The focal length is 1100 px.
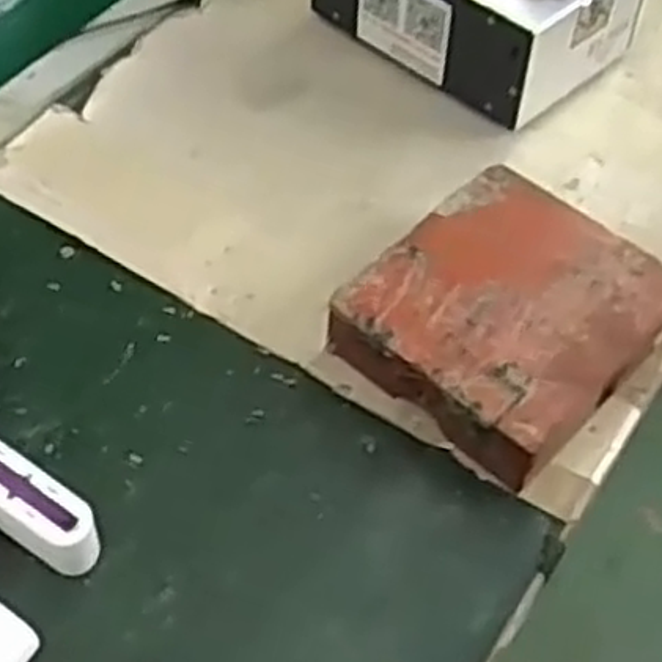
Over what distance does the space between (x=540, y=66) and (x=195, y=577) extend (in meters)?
0.367

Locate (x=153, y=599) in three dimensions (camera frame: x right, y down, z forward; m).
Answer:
(-0.081, 0.122, 0.499)

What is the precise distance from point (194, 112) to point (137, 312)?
163 mm

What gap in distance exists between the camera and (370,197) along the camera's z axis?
0.664m

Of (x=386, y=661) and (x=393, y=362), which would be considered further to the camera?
(x=393, y=362)

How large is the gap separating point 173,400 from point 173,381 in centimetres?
1.2

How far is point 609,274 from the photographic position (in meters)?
0.577

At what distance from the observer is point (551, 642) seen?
1233 millimetres

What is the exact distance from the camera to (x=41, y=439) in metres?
0.546

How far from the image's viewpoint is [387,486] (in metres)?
0.540

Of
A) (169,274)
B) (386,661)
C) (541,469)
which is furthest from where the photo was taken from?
(169,274)

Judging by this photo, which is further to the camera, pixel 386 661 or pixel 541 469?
pixel 541 469

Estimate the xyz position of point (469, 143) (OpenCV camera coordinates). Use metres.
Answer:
(0.086, -0.117, 0.692)

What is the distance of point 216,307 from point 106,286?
6.4 centimetres

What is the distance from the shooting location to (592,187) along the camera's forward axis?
0.672 metres

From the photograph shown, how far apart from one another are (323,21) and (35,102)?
0.208m

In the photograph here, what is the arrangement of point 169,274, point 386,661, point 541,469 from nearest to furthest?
point 386,661, point 541,469, point 169,274

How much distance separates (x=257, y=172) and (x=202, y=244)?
6.8cm

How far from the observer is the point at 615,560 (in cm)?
128.0

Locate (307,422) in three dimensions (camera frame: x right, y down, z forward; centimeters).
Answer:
(-1.2, 4.7, 56.5)

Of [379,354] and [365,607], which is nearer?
[365,607]

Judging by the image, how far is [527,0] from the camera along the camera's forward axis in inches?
25.95

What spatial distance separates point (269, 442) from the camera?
558 mm
